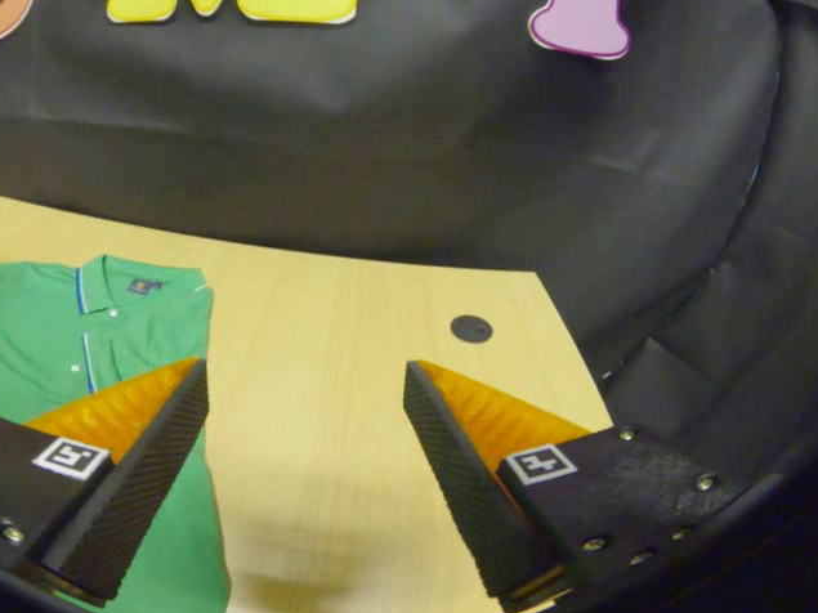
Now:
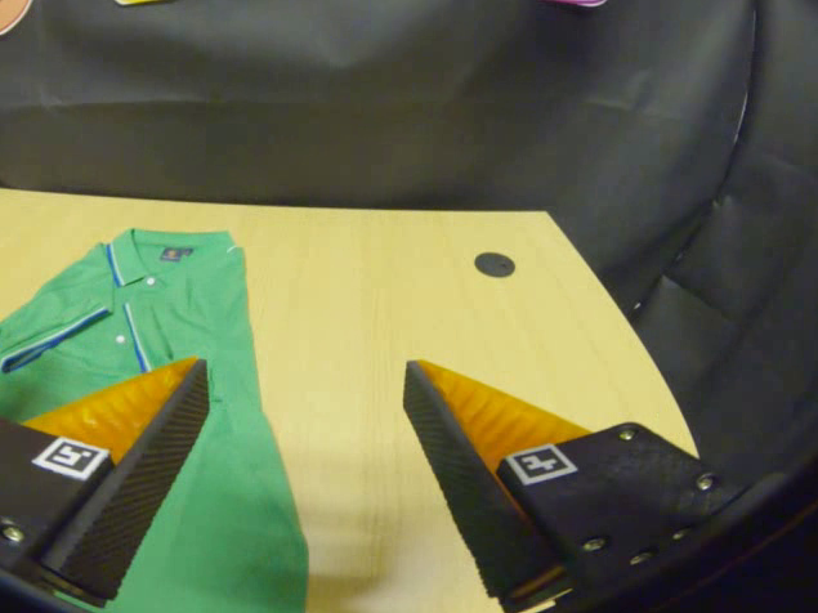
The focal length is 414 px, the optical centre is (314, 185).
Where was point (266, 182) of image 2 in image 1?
[245, 219]
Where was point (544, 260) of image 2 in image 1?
[523, 322]
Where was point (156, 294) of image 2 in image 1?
[117, 327]
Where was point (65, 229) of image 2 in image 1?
[40, 245]
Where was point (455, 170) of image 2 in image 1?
[442, 224]
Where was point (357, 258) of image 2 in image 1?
[326, 310]
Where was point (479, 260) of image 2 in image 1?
[456, 320]
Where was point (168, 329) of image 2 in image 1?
[123, 364]
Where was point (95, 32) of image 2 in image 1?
[88, 48]
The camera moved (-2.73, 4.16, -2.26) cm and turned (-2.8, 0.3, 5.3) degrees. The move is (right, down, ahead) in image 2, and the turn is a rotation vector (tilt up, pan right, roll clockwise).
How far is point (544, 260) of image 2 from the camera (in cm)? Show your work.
In image 1: (523, 322)
Lens distortion: too large to triangulate
Depth by eye ≈ 46.5 cm
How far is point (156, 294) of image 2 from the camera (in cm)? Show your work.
In image 1: (117, 327)
Lens distortion: too large to triangulate
Depth by eye ≈ 42.6 cm
